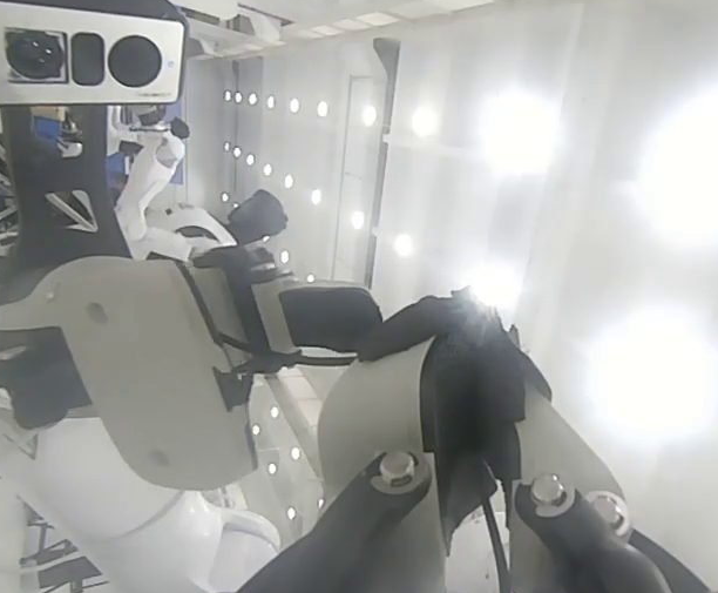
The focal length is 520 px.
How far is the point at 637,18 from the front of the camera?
151.47 inches

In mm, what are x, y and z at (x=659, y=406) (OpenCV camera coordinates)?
(2180, 795, 3328)

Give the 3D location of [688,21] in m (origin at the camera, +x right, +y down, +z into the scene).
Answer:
(2.323, -1.929, 3.464)

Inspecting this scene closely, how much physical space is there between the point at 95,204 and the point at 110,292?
0.092 m

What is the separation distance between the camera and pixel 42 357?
0.184m

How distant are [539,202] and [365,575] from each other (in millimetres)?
4842

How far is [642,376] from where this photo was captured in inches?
137.13

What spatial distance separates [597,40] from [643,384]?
2809 mm

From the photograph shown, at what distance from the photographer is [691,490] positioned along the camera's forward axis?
3065mm

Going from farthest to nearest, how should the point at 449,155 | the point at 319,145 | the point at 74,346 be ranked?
the point at 319,145 → the point at 449,155 → the point at 74,346

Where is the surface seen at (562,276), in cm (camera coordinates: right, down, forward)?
(177.6, -17.1, 427.5)

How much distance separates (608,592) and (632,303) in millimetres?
4087

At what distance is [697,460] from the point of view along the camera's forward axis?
9.961 ft

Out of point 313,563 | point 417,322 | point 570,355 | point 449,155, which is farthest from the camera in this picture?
point 449,155

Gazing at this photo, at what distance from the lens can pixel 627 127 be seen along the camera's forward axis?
3.810 meters

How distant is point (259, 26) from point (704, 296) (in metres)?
6.100

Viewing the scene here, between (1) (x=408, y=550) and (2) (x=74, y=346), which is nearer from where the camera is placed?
(1) (x=408, y=550)

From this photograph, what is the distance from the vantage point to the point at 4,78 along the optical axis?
0.195 meters

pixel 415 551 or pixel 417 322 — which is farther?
pixel 417 322

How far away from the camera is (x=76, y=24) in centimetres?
19.7

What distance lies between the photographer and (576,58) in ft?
14.211

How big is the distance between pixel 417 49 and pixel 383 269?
8.212 feet
